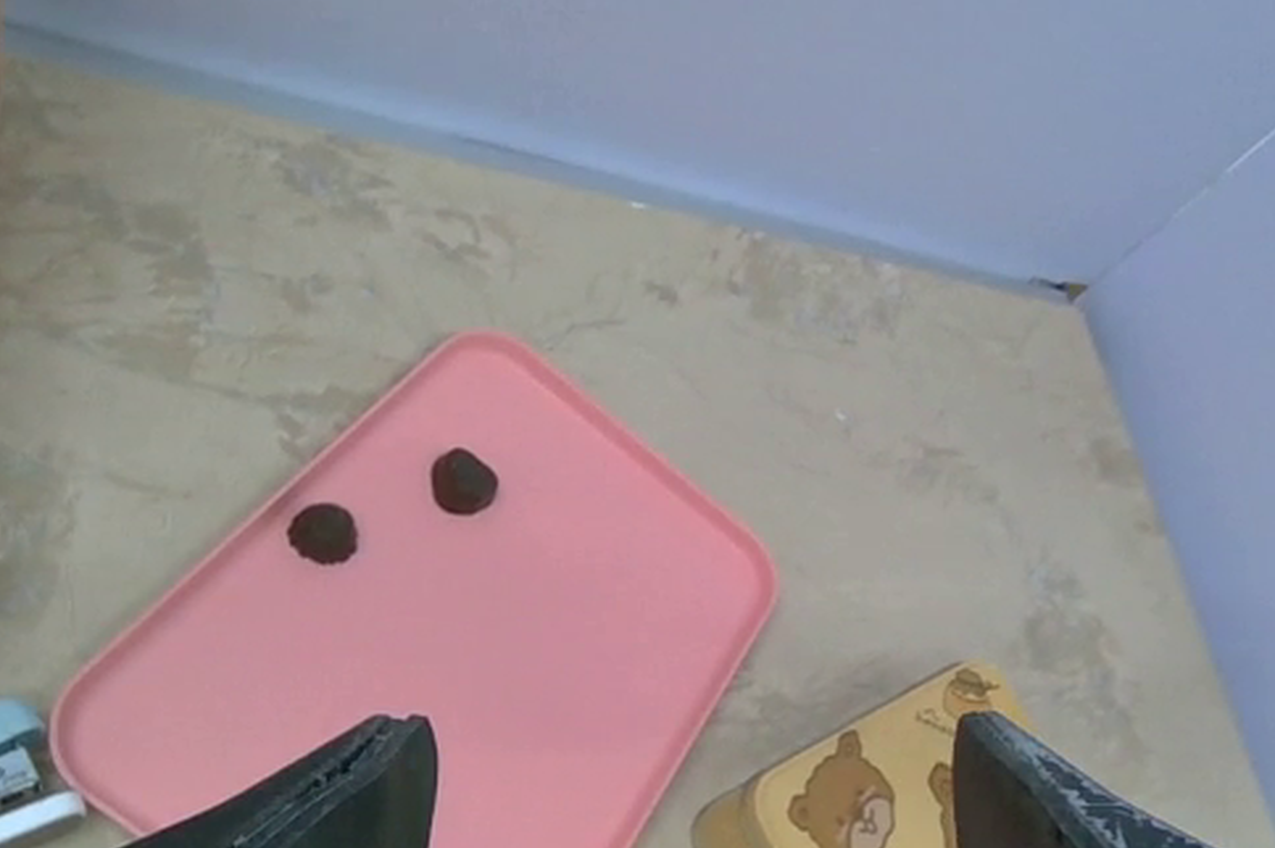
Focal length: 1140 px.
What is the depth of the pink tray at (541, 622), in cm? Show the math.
True size: about 22.4 cm
Edges: (243, 527), (646, 818)
Size in pixels = sqrt((646 - 243)^2 + (818 - 527)^2) = 497 px
Distance = focal length * true size / size in pixels = 1140 * 22.4 / 497 = 51.4 cm
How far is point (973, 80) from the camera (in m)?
0.725
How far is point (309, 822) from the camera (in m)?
0.104
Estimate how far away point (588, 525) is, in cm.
58.7
